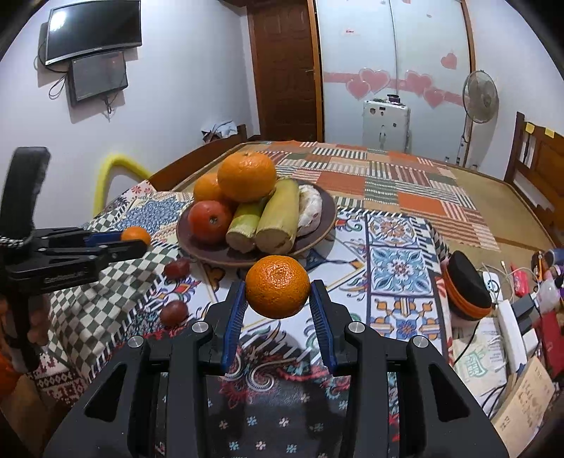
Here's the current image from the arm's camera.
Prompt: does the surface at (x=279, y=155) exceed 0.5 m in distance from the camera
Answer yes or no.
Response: Yes.

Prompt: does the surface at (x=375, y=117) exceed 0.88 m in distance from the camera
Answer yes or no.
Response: Yes.

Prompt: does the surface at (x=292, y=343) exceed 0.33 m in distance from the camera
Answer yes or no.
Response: No.

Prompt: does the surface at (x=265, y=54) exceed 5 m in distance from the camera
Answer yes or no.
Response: No.

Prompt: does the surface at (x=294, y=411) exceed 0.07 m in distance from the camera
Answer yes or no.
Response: Yes.

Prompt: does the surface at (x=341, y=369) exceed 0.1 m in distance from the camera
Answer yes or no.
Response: No.

